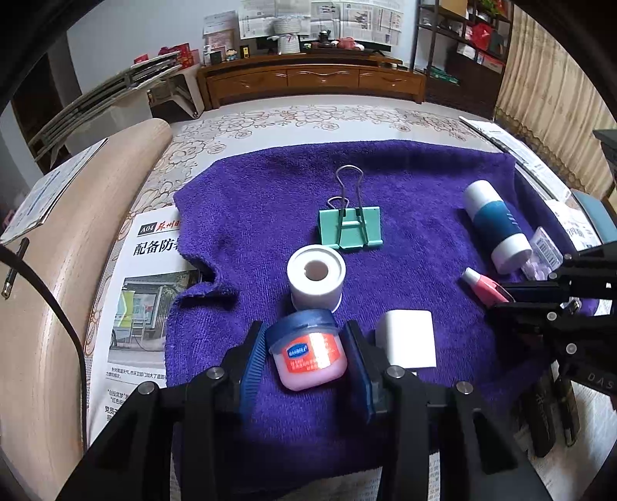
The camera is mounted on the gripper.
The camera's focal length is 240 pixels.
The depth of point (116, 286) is 15 centimetres.
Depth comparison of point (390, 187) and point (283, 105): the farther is point (283, 105).
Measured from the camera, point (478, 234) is 16 centimetres away.
